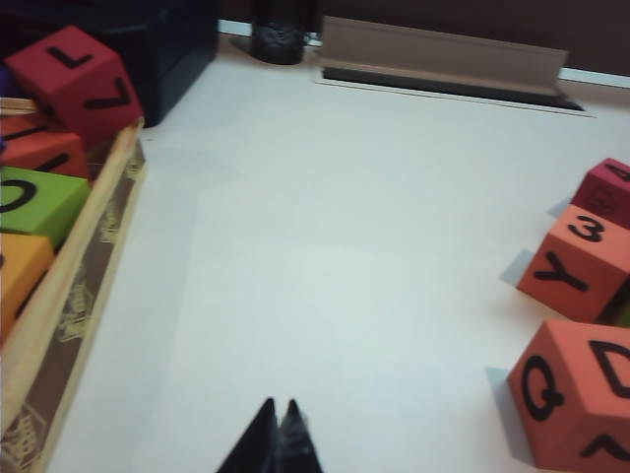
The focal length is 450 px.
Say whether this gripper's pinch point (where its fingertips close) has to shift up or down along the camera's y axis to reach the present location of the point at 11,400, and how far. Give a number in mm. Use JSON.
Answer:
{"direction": "down", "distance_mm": 20}

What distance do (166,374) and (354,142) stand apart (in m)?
0.310

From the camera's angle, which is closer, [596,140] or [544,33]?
[596,140]

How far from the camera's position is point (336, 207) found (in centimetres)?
36.5

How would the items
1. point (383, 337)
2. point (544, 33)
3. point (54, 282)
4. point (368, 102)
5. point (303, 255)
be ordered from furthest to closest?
point (544, 33), point (368, 102), point (303, 255), point (383, 337), point (54, 282)

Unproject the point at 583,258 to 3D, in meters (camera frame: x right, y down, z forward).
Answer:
(0.160, 0.013, 0.277)

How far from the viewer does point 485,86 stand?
0.664 metres

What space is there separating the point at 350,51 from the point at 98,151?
0.444m

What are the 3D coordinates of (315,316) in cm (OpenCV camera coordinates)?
(-0.5, 4.8, 27.1)

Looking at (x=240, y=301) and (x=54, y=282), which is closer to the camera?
(x=54, y=282)

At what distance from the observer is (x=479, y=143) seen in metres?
0.500

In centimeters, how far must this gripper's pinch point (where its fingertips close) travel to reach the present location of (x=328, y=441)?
13.1

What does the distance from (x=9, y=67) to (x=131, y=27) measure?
11.4cm

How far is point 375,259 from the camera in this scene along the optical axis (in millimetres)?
319

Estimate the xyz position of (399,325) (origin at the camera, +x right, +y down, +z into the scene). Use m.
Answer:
(0.046, 0.054, 0.274)

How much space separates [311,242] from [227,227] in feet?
0.204

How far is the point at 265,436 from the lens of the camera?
0.083 m

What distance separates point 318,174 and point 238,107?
0.149 m

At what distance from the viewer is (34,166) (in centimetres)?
27.8

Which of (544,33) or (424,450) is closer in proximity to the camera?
(424,450)

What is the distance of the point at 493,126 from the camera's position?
545 mm

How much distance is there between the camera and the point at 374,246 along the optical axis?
332 millimetres

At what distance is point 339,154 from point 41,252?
282mm

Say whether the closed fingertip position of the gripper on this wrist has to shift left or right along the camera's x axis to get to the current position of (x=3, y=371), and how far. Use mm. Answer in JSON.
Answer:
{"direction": "left", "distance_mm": 108}

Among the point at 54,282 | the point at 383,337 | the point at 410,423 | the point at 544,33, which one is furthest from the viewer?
the point at 544,33

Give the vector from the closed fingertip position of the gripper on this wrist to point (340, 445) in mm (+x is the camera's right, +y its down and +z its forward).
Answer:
(17, 60, 116)

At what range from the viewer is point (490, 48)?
66.3 cm
